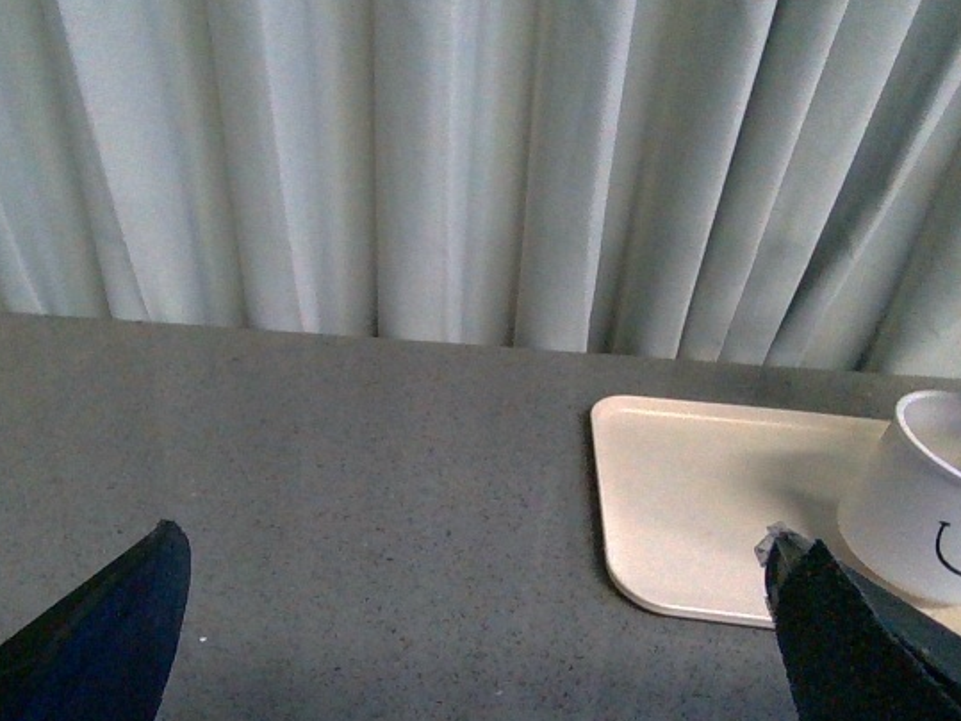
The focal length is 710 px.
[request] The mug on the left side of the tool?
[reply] no
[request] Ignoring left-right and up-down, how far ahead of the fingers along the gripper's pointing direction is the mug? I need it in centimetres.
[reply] 21.4 cm
